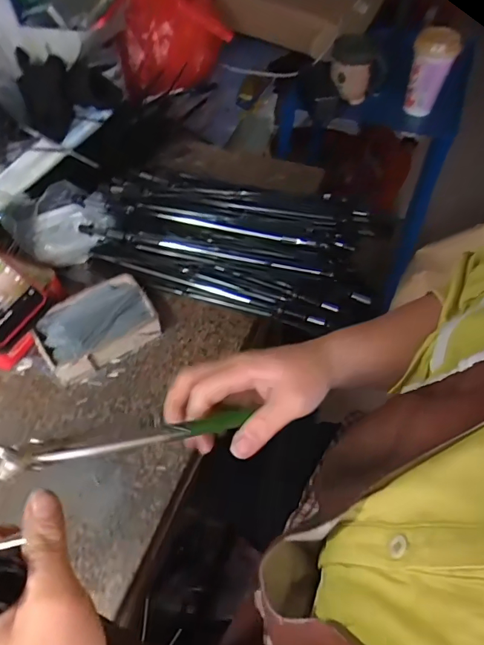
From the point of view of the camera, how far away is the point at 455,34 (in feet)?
2.629

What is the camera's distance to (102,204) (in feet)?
1.960

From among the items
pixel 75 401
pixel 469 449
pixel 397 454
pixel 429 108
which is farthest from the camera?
pixel 429 108

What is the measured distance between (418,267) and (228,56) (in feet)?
2.569

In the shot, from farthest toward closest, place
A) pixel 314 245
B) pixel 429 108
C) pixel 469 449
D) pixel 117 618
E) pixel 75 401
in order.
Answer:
1. pixel 429 108
2. pixel 314 245
3. pixel 75 401
4. pixel 117 618
5. pixel 469 449

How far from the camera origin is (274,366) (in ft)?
1.034

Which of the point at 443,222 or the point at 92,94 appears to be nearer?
the point at 92,94

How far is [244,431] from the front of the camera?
0.303 meters

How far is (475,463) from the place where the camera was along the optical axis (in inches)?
9.08

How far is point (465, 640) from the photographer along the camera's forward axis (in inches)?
7.61

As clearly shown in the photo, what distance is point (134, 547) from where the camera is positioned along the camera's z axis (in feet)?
1.332

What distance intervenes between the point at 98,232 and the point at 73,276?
0.069 m

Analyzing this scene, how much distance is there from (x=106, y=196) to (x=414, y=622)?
56.2 centimetres

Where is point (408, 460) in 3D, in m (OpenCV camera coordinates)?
(0.098, 0.081, 0.263)

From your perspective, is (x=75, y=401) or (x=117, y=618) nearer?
(x=117, y=618)

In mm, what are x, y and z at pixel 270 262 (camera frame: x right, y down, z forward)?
(35, -73, 546)

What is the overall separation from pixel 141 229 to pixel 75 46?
360 millimetres

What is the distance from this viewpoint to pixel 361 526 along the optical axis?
0.267m

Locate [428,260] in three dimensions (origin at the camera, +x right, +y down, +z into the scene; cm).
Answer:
(55.3, -18.4, 133.1)

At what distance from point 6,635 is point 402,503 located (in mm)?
200

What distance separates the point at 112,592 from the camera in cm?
38.5

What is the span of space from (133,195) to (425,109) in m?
0.667

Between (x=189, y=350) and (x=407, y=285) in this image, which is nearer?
(x=189, y=350)
